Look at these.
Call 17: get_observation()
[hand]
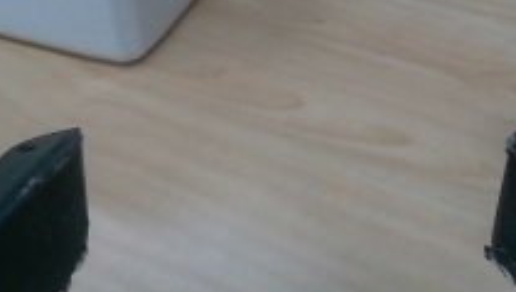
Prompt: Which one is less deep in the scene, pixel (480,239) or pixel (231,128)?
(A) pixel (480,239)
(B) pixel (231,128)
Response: A

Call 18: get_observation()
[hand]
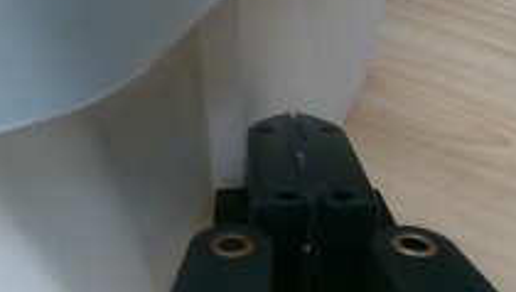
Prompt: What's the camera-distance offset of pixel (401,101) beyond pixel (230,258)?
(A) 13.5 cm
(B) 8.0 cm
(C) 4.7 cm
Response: A

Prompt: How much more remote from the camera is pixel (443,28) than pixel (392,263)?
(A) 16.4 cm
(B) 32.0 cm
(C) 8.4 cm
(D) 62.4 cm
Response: A

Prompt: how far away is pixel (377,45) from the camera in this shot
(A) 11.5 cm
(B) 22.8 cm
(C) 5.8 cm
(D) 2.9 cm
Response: B

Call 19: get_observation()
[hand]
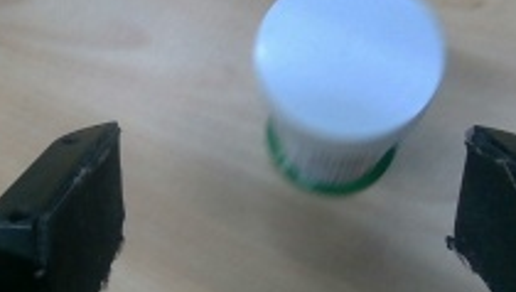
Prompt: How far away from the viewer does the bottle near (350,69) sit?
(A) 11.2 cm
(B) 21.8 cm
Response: A

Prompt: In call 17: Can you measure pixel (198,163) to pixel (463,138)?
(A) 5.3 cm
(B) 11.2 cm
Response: B

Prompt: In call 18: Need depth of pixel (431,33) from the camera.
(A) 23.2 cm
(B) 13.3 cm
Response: A

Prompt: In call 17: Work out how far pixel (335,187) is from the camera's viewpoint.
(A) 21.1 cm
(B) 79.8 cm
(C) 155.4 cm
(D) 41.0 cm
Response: A

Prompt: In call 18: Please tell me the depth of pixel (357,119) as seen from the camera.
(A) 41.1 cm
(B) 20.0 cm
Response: B

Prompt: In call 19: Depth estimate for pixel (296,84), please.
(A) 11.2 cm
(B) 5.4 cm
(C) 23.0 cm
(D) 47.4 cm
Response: A

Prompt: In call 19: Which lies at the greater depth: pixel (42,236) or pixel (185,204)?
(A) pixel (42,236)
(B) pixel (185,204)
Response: B

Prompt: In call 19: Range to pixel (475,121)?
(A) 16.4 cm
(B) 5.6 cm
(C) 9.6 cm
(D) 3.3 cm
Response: A

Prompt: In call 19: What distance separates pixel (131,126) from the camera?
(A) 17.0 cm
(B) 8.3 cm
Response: A

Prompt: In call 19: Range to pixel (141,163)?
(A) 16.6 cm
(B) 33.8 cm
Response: A

